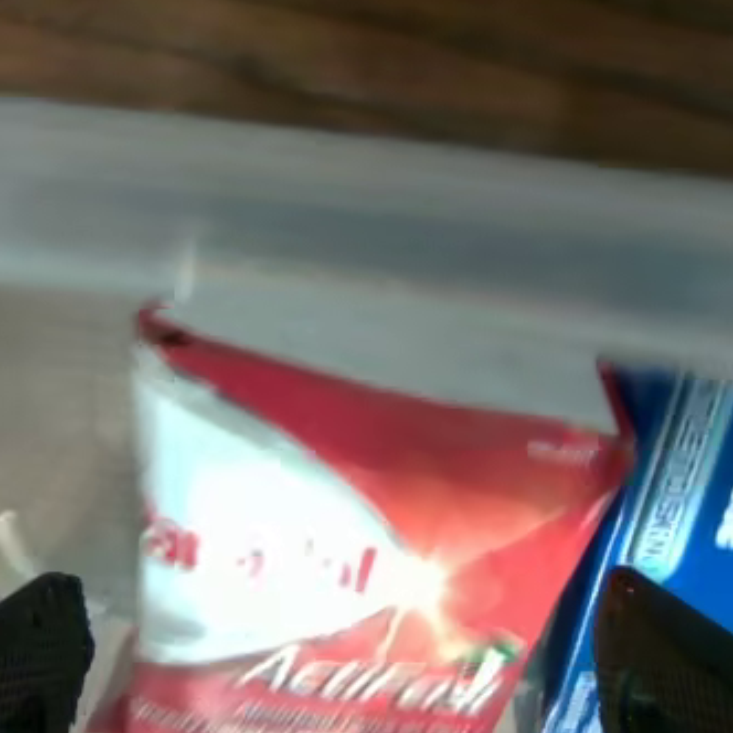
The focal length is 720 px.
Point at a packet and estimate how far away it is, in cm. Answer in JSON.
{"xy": [372, 517], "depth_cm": 9.6}
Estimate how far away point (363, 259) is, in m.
0.126
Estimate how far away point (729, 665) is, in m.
0.067
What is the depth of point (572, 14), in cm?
11.1
